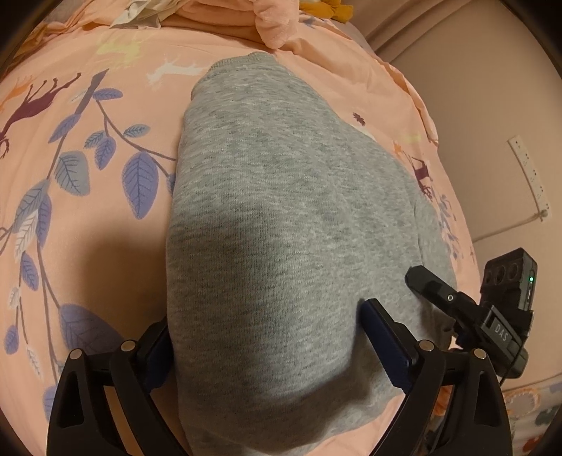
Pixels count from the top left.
Looking at the spot at pixel column 328, row 180 and the spot at pixel column 381, row 194, the one further back is the spot at pixel column 381, row 194.
Looking at the spot at pixel column 257, row 245 and the spot at pixel column 442, row 198, the one further back is the spot at pixel column 442, row 198.
Looking at the spot at pixel column 228, row 140 and the spot at pixel column 423, row 108, the one further back is the spot at pixel column 423, row 108.
The spot at pixel column 344, row 292 appears at a camera distance of 96 mm.
The spot at pixel column 423, row 108 lies at a distance from the spot at pixel column 381, row 194 of about 635 mm.
distance from the spot at pixel column 228, row 140 to the spot at pixel column 328, row 180 is roughly 53 mm
The straight-line distance between the spot at pixel column 344, row 292 and the spot at pixel column 442, row 198 is 490 mm.
